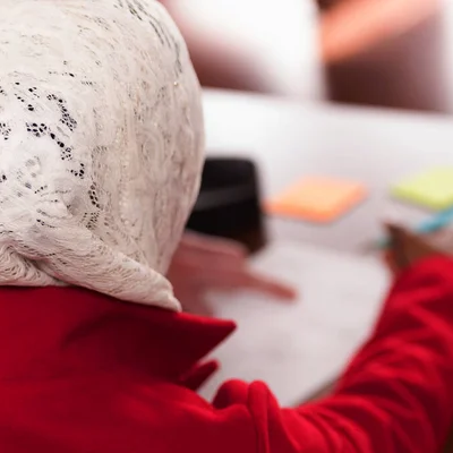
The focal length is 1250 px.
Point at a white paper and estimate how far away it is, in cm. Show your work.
Location: (300, 324)
Edge pixels: (205, 396), (375, 258)
Size in pixels = sqrt((375 - 205)**2 + (396 - 258)**2) = 219 px
True size ~ 19.6 cm
Distance from the camera = focal length * true size / size in pixels = 1250 * 19.6 / 219 = 111.9 cm
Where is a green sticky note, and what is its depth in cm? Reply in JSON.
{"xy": [441, 188], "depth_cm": 127.0}
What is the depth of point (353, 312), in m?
1.118
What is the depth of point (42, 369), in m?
0.812
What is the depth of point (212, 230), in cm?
126.3
